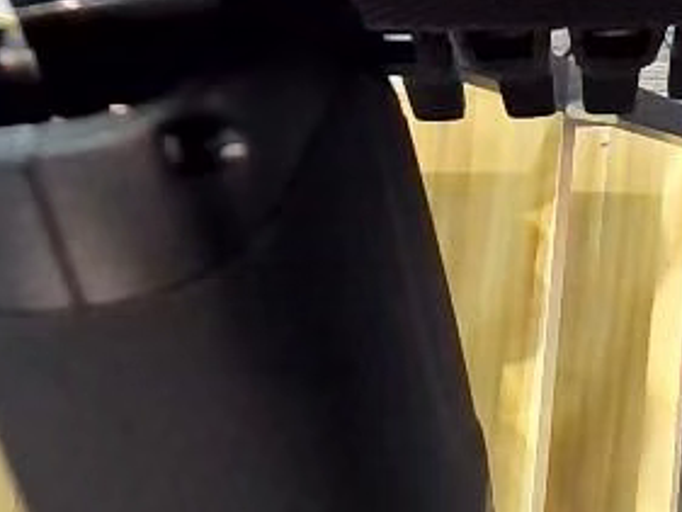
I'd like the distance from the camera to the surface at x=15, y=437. 0.058 meters
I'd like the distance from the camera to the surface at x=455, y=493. 0.067 meters
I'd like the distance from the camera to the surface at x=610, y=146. 0.532 meters
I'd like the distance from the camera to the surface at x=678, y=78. 0.110 meters
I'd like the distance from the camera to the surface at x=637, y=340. 0.557 meters
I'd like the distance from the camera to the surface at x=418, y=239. 0.064 meters
